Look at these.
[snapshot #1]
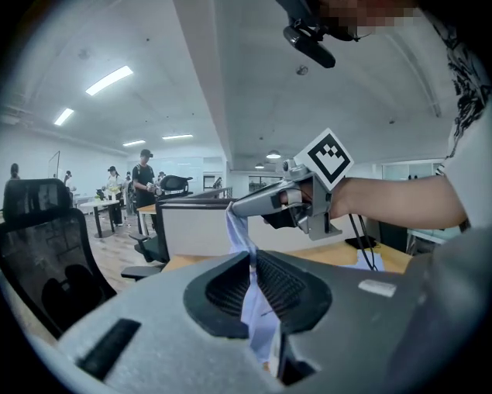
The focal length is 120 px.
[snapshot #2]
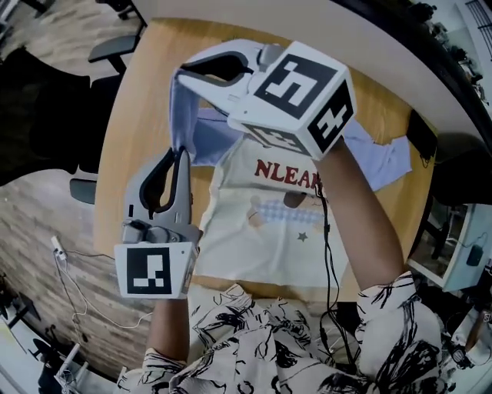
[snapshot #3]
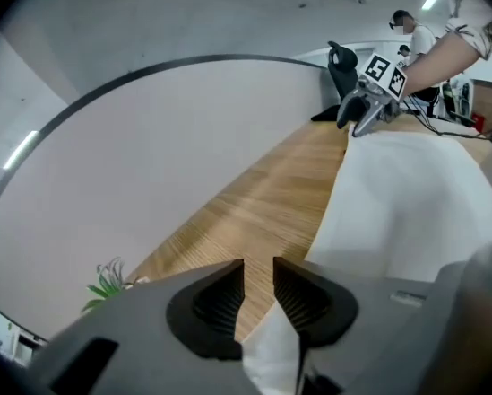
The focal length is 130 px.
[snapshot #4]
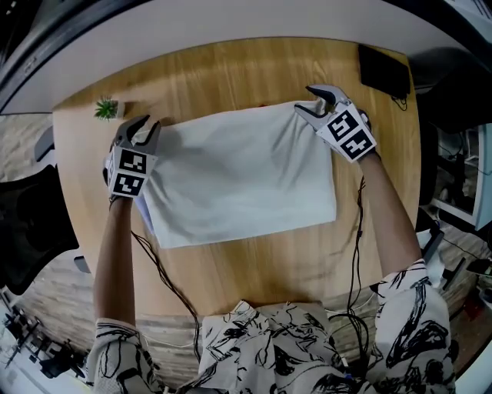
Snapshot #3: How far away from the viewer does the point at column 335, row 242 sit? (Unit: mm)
Approximately 112 mm.
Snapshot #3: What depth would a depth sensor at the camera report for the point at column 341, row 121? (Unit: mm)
Approximately 268 mm.
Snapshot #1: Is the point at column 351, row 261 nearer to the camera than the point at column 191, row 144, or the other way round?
The point at column 351, row 261.
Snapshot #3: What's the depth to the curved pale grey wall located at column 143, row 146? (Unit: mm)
Approximately 161 mm.
